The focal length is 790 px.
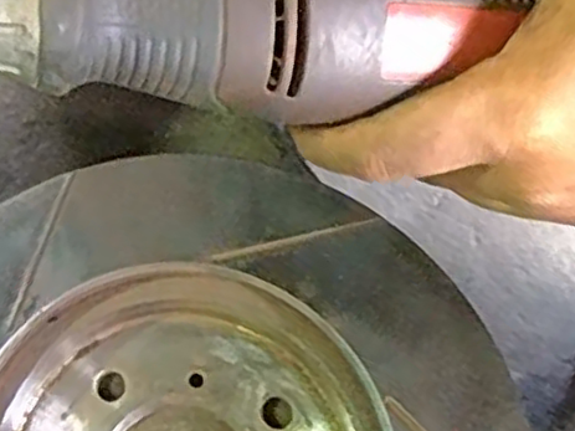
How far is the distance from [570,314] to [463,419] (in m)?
0.34

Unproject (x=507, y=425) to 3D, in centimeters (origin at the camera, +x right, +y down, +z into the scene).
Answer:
(7.7, 7.5, 29.2)

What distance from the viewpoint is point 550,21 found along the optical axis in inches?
8.21

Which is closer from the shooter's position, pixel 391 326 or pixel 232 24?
pixel 232 24

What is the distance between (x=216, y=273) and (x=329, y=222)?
1.97 inches

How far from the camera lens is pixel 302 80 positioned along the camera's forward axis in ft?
0.66

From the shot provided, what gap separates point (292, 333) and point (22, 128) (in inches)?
6.72

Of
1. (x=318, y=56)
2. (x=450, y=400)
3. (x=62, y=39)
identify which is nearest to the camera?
(x=62, y=39)

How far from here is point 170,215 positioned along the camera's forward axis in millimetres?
319

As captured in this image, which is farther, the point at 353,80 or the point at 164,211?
the point at 164,211

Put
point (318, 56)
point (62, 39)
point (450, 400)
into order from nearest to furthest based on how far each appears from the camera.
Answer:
point (62, 39), point (318, 56), point (450, 400)

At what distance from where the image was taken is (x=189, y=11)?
0.625 feet

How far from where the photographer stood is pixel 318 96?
207 mm

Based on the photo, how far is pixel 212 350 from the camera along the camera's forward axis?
0.34 m

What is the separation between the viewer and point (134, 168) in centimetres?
32.5

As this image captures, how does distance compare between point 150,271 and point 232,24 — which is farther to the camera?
point 150,271

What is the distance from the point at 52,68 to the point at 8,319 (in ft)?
0.50

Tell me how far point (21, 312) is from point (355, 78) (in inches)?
6.73

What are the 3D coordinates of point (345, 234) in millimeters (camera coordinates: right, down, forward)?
(23, 7, 320)

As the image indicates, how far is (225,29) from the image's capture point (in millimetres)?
193

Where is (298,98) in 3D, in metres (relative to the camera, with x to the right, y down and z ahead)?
(0.003, -0.030, 0.204)

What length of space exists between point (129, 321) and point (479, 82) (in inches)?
7.43

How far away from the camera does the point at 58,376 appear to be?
0.33 meters
